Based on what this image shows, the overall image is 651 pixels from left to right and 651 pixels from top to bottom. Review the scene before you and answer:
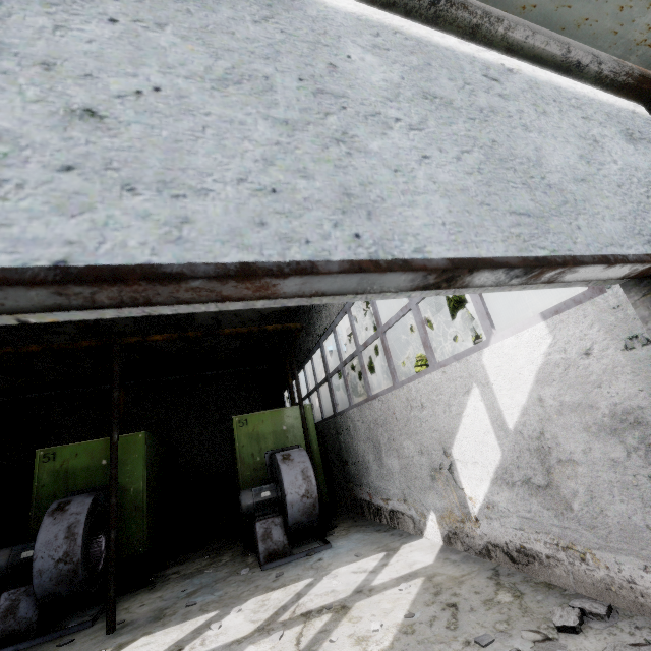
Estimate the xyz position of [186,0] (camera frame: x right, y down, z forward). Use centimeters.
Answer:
(-36, -84, 84)

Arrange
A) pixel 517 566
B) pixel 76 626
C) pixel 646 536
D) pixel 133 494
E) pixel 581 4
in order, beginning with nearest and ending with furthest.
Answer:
pixel 581 4 → pixel 646 536 → pixel 517 566 → pixel 76 626 → pixel 133 494

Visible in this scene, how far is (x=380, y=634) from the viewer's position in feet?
10.8

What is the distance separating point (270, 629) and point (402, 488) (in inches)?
132

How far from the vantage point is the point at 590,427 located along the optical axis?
3037 millimetres

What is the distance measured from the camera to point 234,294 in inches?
24.8

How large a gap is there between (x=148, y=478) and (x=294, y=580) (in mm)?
4096

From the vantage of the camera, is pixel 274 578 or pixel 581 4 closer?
pixel 581 4

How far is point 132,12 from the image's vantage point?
76cm

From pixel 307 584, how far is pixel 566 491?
385 cm

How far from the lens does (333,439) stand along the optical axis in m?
10.2

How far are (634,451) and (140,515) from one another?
323 inches

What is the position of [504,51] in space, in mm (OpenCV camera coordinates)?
(601, -924, 1097)

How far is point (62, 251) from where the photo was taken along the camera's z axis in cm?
51

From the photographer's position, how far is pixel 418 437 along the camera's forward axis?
5.72m

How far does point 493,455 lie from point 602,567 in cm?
134

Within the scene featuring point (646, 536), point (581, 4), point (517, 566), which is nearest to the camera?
point (581, 4)

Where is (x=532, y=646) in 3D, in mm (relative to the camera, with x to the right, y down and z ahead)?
(1704, 2642, 2680)

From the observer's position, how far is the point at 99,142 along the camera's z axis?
60 centimetres

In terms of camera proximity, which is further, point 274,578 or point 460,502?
point 274,578

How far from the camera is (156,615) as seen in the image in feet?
16.3

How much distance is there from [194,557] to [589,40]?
10318 mm

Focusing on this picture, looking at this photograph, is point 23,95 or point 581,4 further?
point 581,4
